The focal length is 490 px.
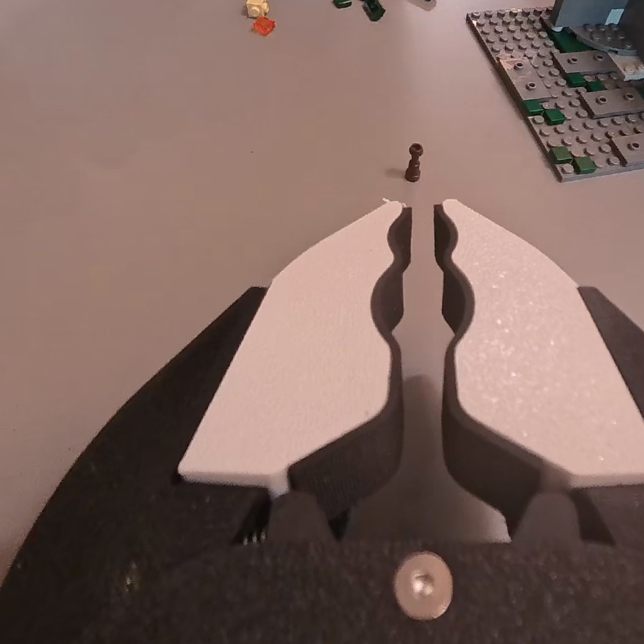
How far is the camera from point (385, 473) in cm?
8.0

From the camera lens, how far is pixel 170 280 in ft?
0.62

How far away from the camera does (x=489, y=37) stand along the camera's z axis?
234 millimetres

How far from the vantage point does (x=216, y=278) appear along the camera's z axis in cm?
18.9

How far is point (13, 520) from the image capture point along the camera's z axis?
0.16 metres

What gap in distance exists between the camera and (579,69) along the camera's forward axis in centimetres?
21.9

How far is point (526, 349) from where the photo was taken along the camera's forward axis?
0.08 meters

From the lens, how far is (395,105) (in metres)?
0.22
